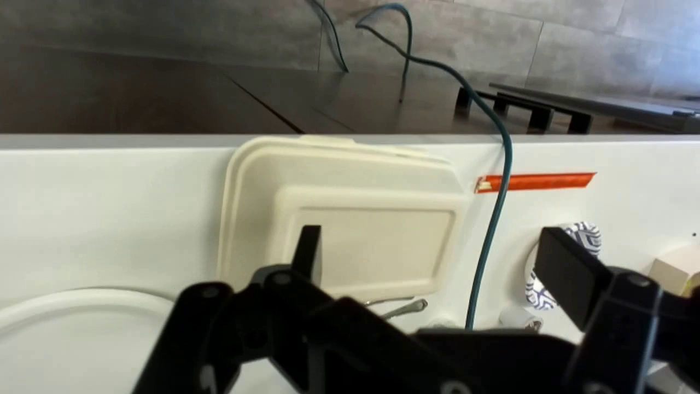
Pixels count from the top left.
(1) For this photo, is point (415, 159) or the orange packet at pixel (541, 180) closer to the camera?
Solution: Point (415, 159) is closer.
